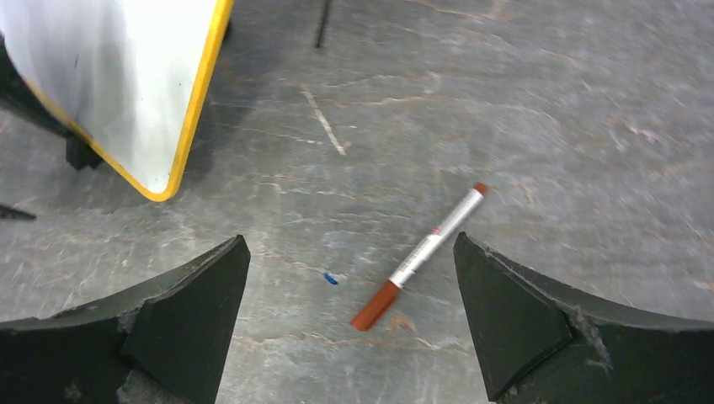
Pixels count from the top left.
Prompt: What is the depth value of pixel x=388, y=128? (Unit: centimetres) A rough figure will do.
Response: 29

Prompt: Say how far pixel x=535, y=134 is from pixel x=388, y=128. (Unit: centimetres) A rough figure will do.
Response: 12

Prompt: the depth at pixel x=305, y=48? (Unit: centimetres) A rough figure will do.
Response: 31

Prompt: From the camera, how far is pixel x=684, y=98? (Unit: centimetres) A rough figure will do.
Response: 29

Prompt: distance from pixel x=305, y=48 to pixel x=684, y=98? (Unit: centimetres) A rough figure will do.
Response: 31

